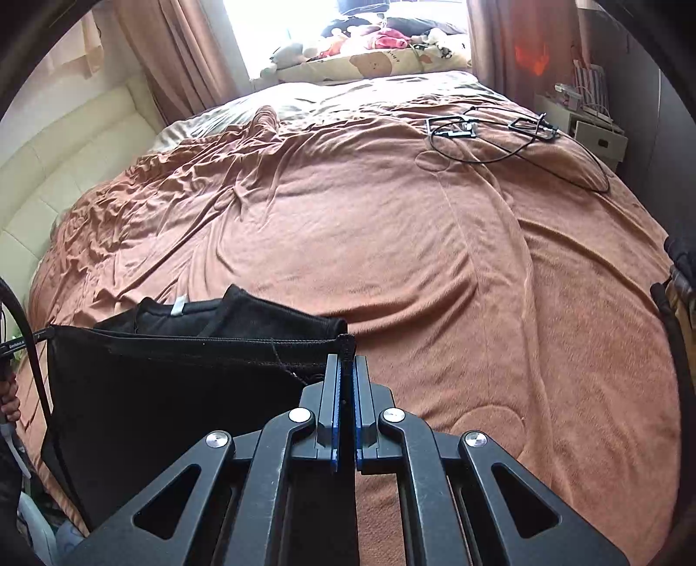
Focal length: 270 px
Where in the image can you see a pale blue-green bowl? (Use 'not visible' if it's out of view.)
not visible
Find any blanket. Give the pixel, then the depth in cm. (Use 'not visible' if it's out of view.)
(391,243), 27.5 cm
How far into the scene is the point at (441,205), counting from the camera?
29.8 cm
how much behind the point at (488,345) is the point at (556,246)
3.6 cm
